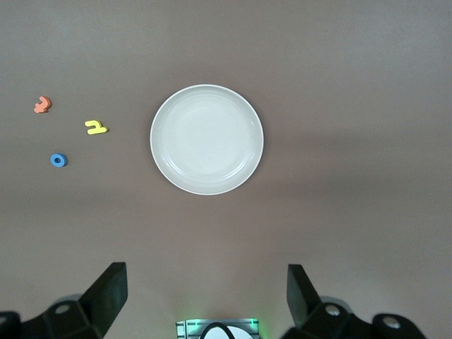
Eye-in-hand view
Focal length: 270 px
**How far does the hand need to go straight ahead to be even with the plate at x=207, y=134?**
13.5 inches

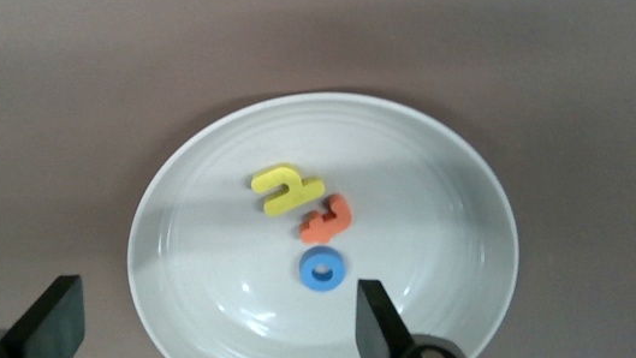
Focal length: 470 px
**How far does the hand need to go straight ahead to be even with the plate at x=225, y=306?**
3.9 inches

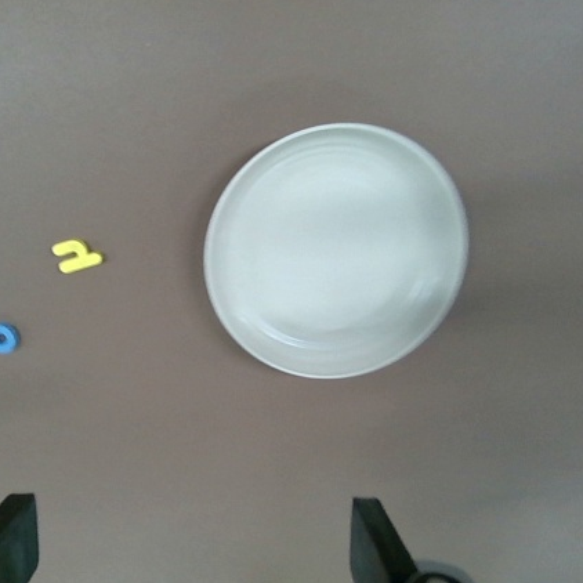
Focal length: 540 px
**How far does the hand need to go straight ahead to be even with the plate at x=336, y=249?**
10.6 inches

